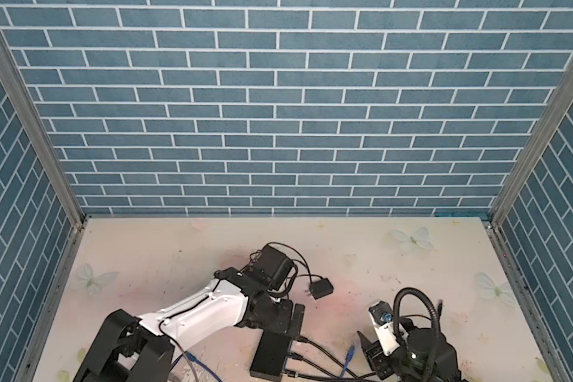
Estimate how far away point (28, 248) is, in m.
1.041
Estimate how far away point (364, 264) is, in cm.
114.0
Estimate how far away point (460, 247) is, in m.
1.199
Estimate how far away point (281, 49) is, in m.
0.915
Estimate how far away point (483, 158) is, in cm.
113.7
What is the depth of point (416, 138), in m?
1.082
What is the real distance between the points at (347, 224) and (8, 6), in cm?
92.1
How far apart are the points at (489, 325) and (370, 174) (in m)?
0.474
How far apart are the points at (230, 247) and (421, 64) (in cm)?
62.2
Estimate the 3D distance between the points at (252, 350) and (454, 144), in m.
0.710
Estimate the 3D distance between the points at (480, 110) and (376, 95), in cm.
25.4
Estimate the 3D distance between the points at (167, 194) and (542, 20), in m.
0.949
